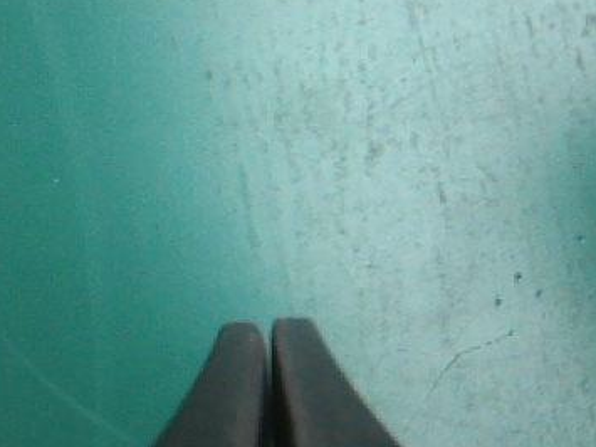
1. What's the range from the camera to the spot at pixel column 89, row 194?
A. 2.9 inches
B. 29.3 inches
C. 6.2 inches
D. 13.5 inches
D
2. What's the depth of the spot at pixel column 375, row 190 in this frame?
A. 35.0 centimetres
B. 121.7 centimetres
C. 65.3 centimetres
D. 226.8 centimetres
A
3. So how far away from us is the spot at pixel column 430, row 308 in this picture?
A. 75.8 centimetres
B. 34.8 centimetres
B
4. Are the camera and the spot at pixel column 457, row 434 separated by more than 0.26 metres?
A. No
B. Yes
B
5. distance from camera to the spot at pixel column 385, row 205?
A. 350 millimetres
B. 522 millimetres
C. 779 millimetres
A
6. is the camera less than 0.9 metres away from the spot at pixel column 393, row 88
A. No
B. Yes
B
